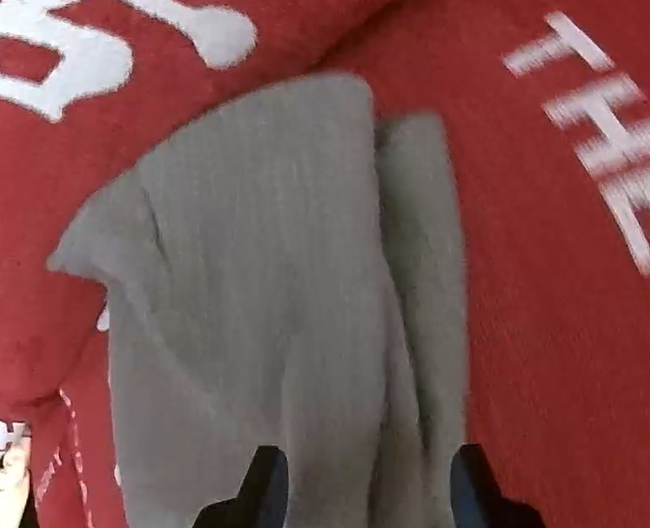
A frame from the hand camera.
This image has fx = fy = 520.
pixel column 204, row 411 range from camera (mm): 200
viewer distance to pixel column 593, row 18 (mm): 155
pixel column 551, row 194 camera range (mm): 157
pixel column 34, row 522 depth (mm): 799
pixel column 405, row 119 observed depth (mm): 191
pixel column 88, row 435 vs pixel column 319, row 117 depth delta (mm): 317
